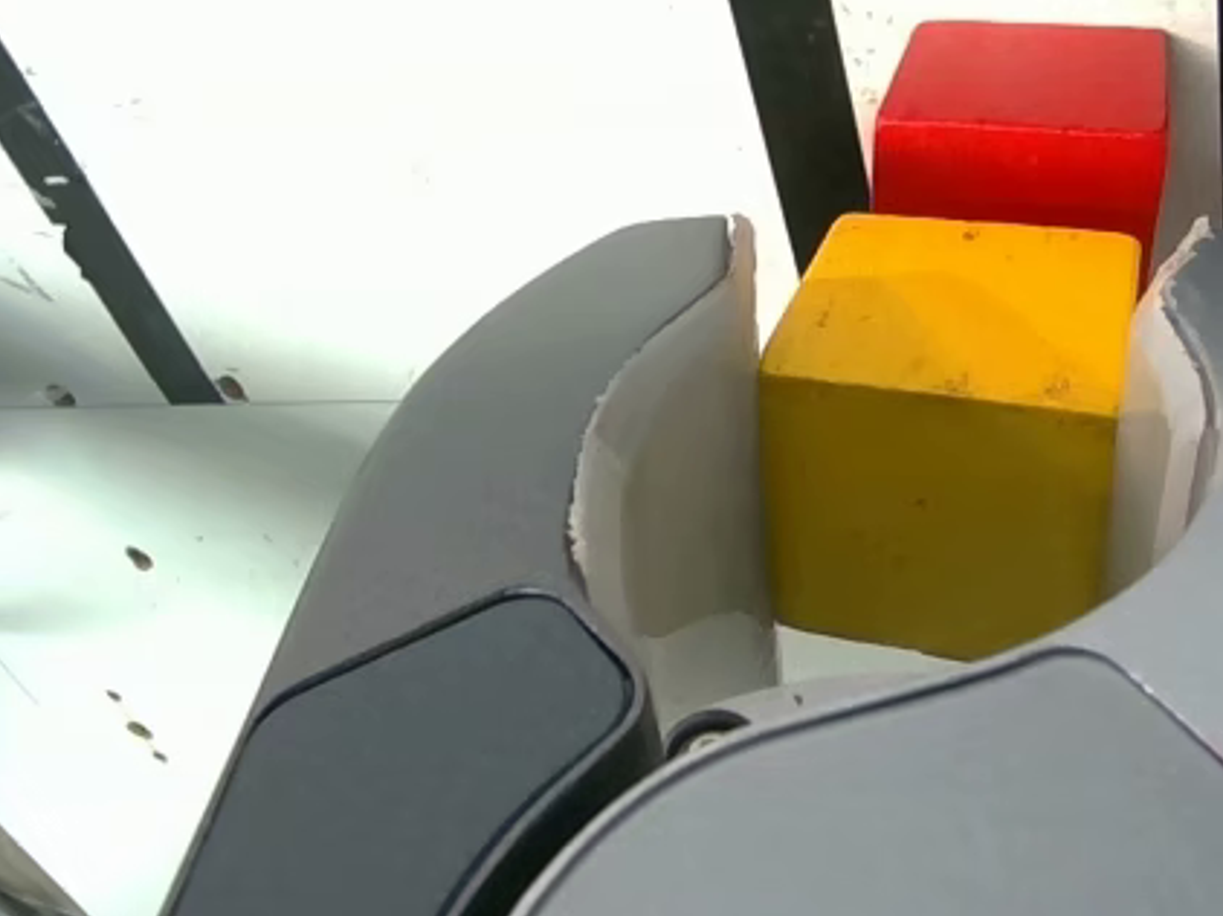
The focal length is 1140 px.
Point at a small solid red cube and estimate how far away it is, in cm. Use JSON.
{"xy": [1012, 120], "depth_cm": 15.3}
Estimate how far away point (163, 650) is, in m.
0.39
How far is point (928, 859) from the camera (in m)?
0.05
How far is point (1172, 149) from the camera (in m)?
0.19
